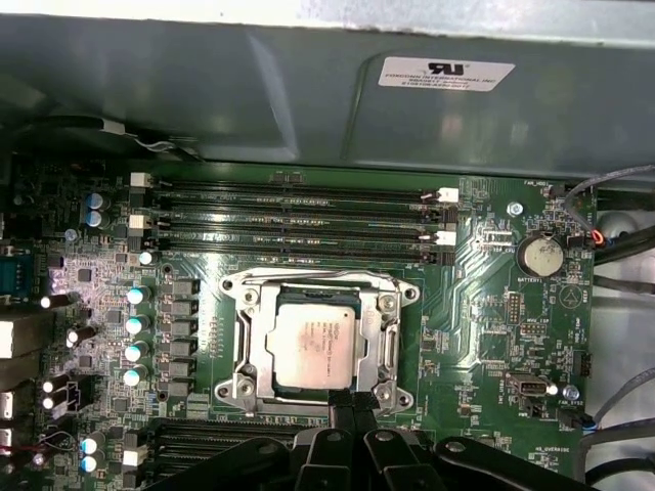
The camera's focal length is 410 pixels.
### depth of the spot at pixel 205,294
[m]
About 0.209 metres

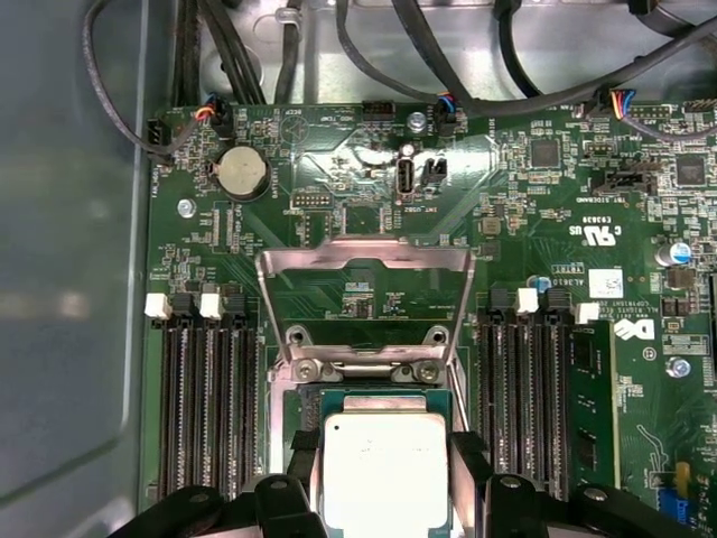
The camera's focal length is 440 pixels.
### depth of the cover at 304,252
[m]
About 0.174 metres

